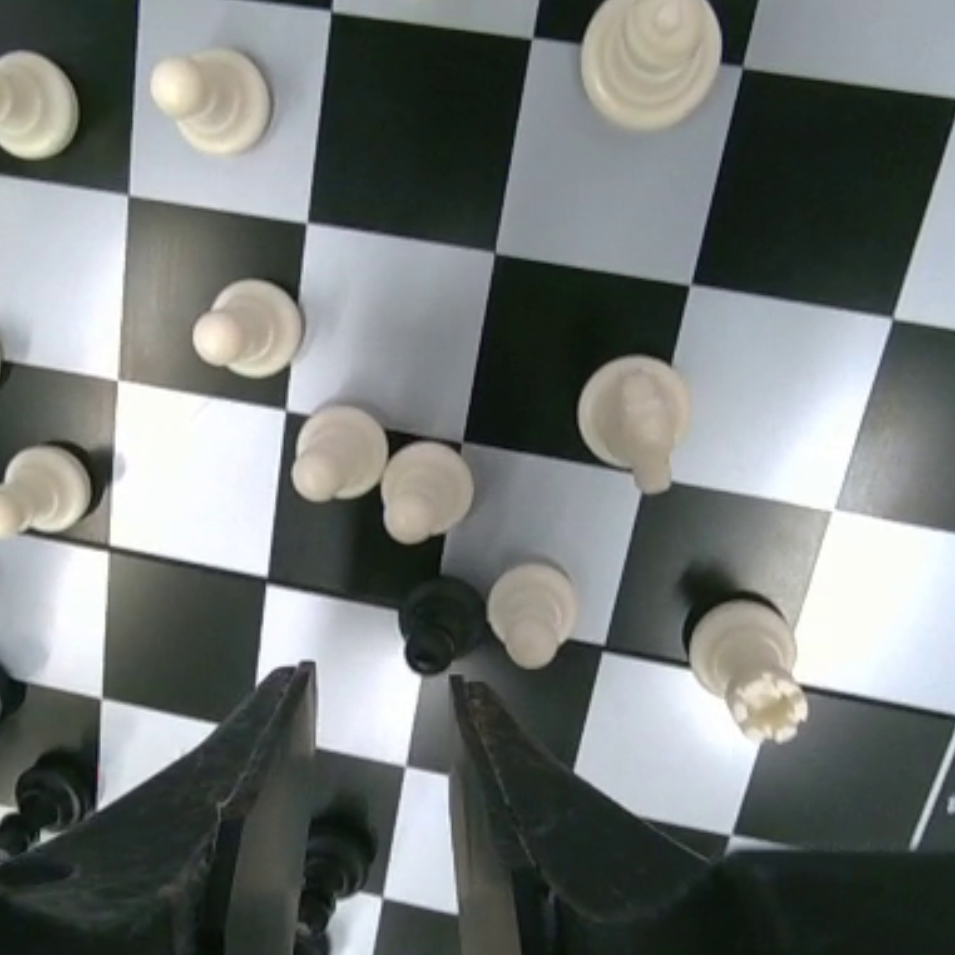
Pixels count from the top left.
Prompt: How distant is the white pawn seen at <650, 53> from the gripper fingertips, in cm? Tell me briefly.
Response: Approximately 10.0 cm.

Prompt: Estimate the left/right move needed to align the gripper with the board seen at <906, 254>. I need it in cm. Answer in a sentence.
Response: It's 8.0 cm right.

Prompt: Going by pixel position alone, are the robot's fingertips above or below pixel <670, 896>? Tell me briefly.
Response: In the 2D image, the robot's fingertips are above pixel <670, 896>.

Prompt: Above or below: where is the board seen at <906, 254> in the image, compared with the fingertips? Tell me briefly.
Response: In the image, the board seen at <906, 254> is above the fingertips.

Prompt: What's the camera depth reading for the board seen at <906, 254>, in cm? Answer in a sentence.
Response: I'd say 14.8 cm.

